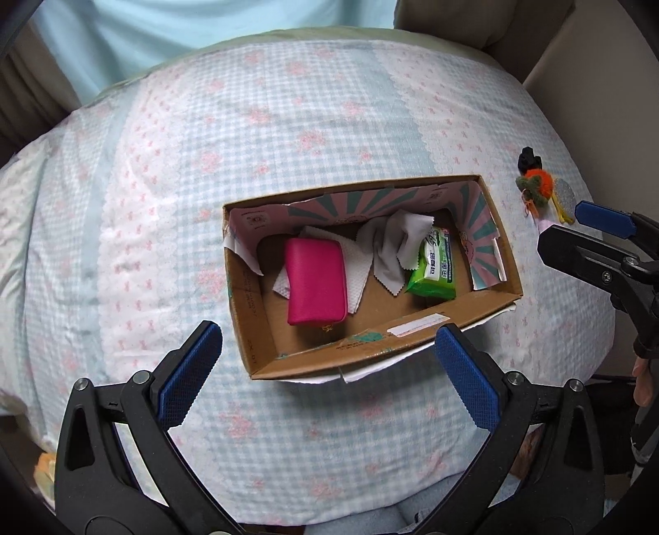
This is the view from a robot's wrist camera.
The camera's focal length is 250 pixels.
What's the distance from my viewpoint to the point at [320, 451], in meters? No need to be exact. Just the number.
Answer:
0.26
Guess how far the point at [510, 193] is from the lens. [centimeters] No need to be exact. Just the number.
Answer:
39
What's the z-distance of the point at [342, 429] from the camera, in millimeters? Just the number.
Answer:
271
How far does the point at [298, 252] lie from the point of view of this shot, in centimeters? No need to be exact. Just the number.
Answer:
28
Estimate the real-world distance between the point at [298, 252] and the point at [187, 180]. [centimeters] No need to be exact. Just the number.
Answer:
24
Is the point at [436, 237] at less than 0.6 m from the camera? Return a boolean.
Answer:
True
